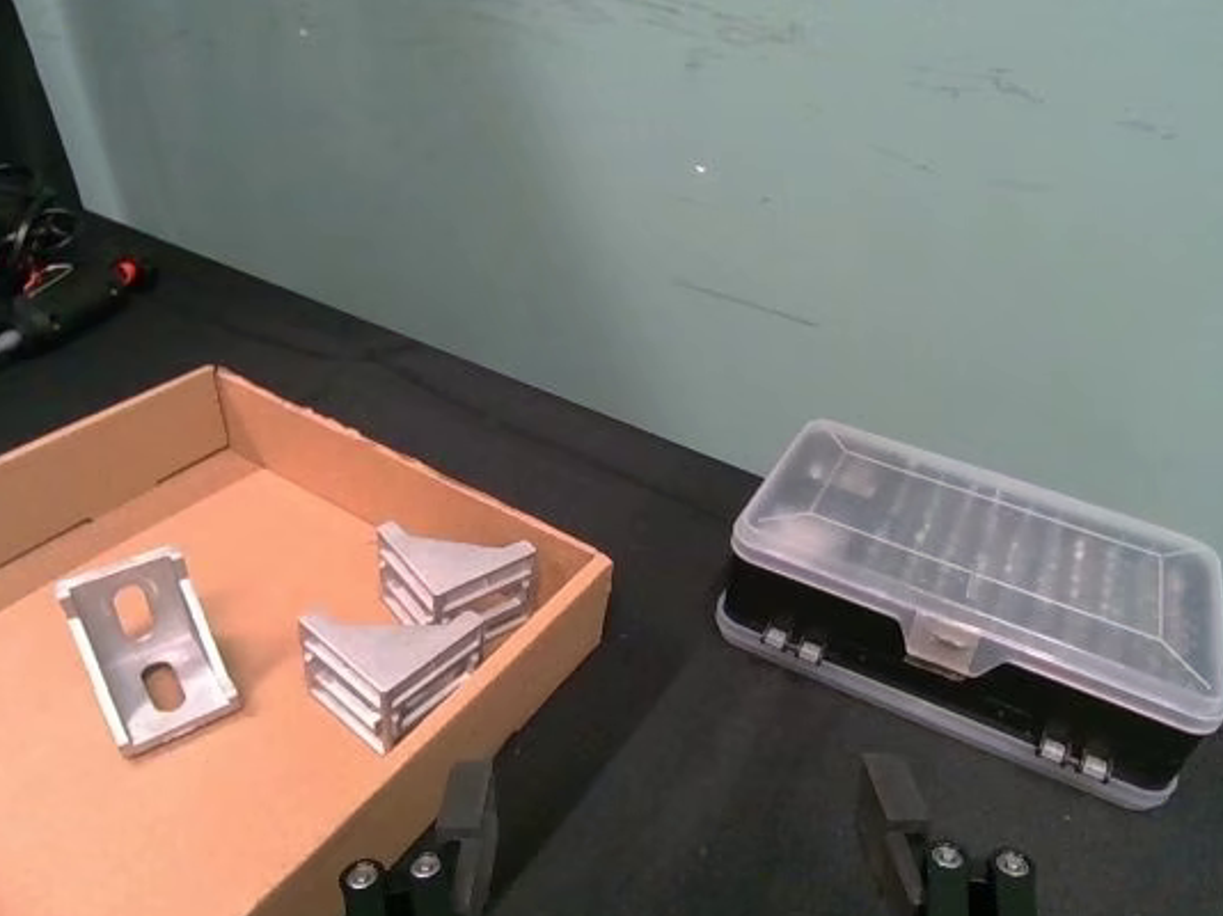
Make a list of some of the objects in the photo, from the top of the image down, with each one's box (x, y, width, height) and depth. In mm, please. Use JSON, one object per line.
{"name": "silver metal bracket", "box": [378, 522, 158, 117], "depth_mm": 291}
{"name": "silver metal bracket", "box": [55, 547, 185, 209], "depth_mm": 285}
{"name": "silver metal bracket", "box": [300, 611, 186, 142], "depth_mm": 253}

